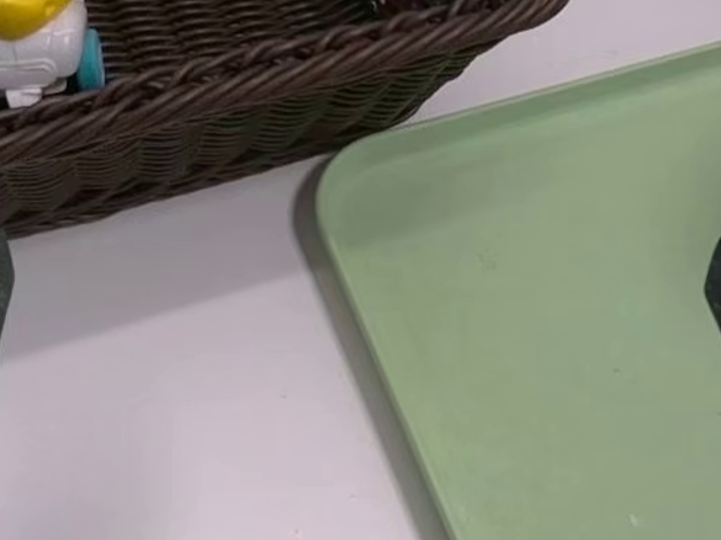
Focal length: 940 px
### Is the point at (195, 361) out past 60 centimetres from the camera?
no

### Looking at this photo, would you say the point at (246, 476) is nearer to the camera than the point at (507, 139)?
yes

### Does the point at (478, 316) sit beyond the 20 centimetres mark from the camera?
yes

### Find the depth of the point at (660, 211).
37.5 centimetres from the camera.

